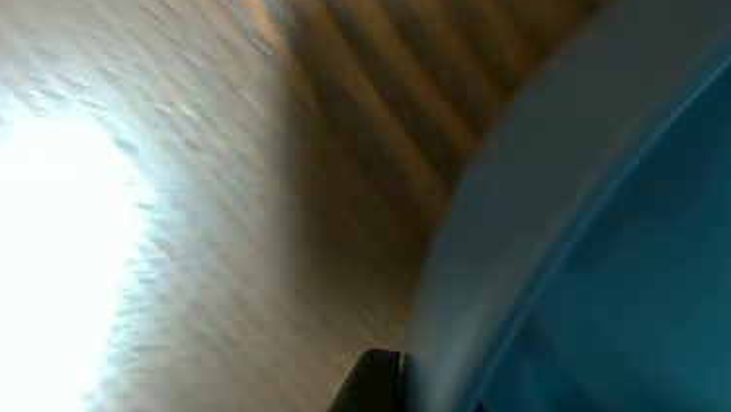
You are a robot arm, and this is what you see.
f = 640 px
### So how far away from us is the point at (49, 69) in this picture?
Roughly 113 mm from the viewpoint.

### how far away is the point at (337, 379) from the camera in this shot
Around 144 mm.

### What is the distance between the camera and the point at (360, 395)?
It's roughly 78 mm from the lens.

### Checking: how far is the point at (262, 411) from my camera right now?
I'd say 143 mm.

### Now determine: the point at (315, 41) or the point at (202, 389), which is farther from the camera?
Farther: the point at (202, 389)

